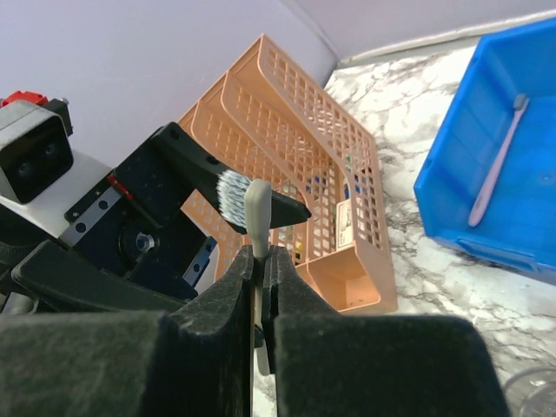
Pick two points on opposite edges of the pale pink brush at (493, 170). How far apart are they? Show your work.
Actual span: about 18.0 cm
Edges: (472, 226), (524, 95)
Span in pixels = sqrt((524 - 472)^2 + (226 - 95)^2) = 141 px
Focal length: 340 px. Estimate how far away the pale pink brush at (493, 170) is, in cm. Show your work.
Distance from the camera = focal length * actual span / span in pixels = 340 * 18.0 / 141 = 43.4 cm
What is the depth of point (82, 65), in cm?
60.9
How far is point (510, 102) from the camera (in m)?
0.426
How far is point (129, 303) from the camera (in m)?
0.172
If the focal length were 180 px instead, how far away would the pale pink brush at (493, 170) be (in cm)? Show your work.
Distance from the camera = focal length * actual span / span in pixels = 180 * 18.0 / 141 = 23.0 cm
